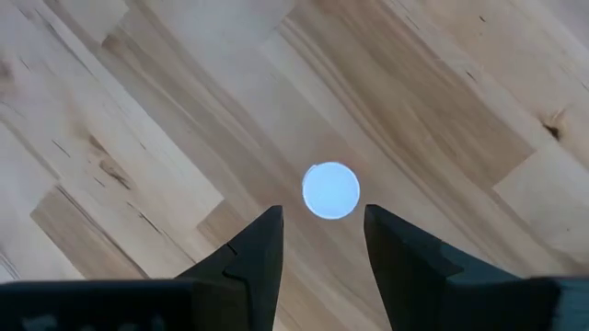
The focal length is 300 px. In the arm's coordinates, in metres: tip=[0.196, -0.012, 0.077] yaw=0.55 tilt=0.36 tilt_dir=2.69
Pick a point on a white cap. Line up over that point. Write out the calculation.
White cap: pixel (329, 180)
Spot straight below the gripper: (335, 202)
Error right in the picture ≈ -0.003 m
Error up in the picture ≈ 0.010 m
Picture right, in the arm's axes = (cos(yaw), sin(yaw)) = (cos(0.55), sin(0.55)) = (0.853, 0.523)
Picture up, in the arm's axes = (-sin(yaw), cos(yaw)) = (-0.523, 0.853)
Move = error right × picture right + error up × picture up = -0.003 × (0.853, 0.523) + 0.010 × (-0.523, 0.853) = (-0.008, 0.007) m
Target = tip + move = (0.196, -0.012) + (-0.008, 0.007) = (0.188, -0.005) m
Length of the move = √((-0.008)² + 0.007²) = 0.011 m
Already lined up (within 0.02 m)? 0.011 < 0.02, so yes
